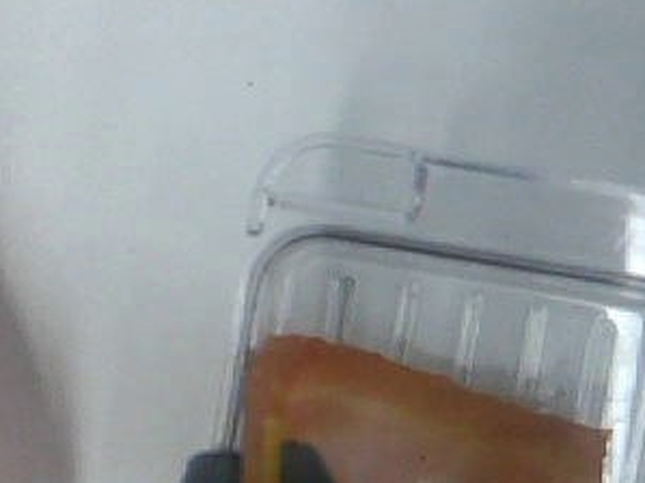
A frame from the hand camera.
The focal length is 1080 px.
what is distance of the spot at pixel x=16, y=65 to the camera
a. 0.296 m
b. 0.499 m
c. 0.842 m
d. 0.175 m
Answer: d.
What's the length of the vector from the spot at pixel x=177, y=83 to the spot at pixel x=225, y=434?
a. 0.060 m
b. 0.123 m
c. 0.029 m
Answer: a.
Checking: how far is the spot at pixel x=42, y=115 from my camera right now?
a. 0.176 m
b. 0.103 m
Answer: a.
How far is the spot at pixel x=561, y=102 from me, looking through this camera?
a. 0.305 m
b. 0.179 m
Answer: b.
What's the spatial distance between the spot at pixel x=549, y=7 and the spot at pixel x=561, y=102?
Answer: 0.016 m
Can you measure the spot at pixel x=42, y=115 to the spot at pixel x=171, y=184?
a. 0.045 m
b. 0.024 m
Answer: b.
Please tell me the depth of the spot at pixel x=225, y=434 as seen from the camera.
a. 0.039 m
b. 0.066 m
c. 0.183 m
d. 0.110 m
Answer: c.
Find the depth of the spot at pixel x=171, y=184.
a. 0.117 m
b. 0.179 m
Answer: b.
